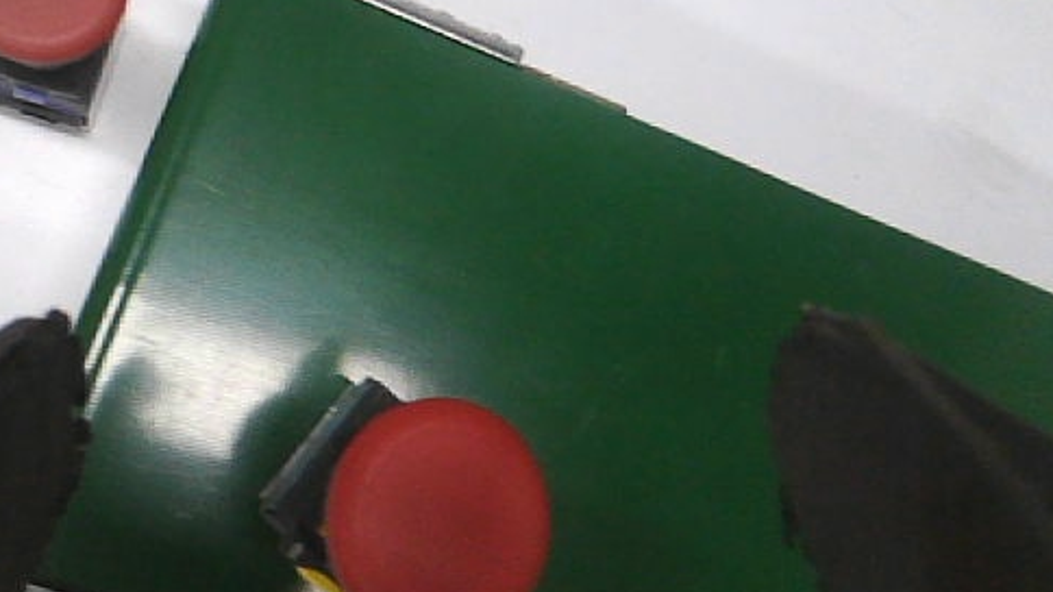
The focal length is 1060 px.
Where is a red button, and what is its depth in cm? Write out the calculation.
Pixel: (440, 495)
Opposite edges: (327, 521), (549, 521)
Span in the image = 549 - 327 = 222 px
Real span ≈ 3.6 cm
Depth = focal length × real span / span in the image = 1060 × 3.6 / 222 = 17.2 cm
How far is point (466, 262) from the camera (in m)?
0.265
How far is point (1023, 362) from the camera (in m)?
0.303
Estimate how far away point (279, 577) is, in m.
0.237
